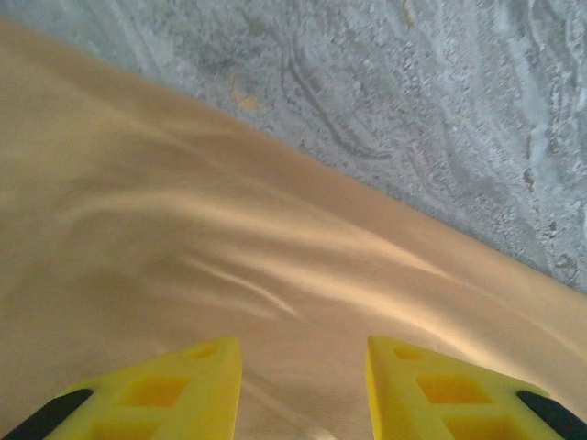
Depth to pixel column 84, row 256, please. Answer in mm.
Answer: Looking through the camera, pixel column 84, row 256 is about 98 mm away.
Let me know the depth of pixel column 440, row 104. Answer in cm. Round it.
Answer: From the viewpoint of this photo, pixel column 440, row 104 is 13 cm away.
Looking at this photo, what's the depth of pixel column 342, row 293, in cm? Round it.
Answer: Pixel column 342, row 293 is at a depth of 13 cm.
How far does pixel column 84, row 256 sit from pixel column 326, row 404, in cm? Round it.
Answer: The direct distance between pixel column 326, row 404 and pixel column 84, row 256 works out to 10 cm.
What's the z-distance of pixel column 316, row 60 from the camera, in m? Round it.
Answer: The range from the camera to pixel column 316, row 60 is 0.11 m.
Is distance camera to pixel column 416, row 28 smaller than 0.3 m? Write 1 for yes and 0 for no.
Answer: 1
